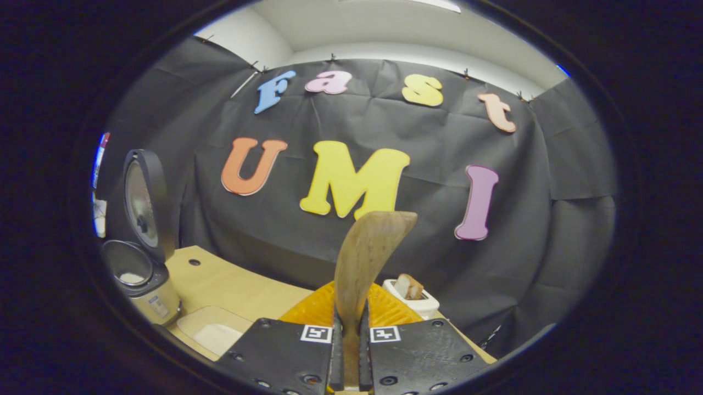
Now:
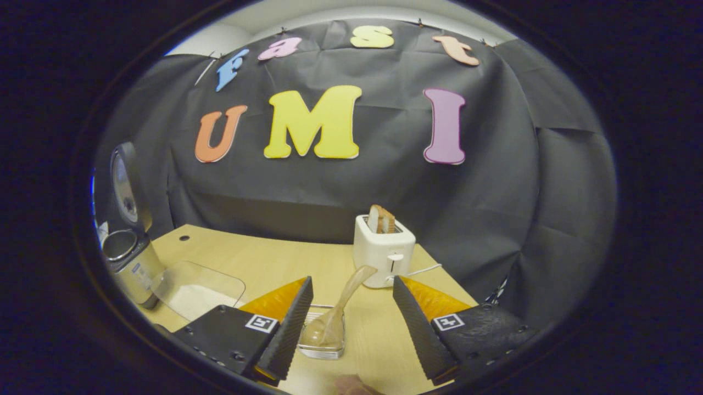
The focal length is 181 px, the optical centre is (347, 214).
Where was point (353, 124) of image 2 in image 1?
[397, 196]
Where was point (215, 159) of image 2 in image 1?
[244, 193]
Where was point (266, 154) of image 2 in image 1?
[302, 206]
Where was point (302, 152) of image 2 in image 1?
[341, 214]
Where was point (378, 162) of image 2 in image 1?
[413, 236]
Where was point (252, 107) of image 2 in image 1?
[293, 147]
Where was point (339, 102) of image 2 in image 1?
[386, 169]
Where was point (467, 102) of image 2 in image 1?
[500, 179]
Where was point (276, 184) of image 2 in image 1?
[307, 237]
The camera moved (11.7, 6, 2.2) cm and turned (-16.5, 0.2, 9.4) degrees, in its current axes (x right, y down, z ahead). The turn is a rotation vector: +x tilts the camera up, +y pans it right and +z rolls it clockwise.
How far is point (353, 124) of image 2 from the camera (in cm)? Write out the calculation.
Same point in image 1: (397, 196)
Lens distortion: too large to triangulate
Depth ≈ 52.1 cm
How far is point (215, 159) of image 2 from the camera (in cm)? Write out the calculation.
Same point in image 1: (244, 193)
Lens distortion: too large to triangulate
Depth ≈ 62.0 cm
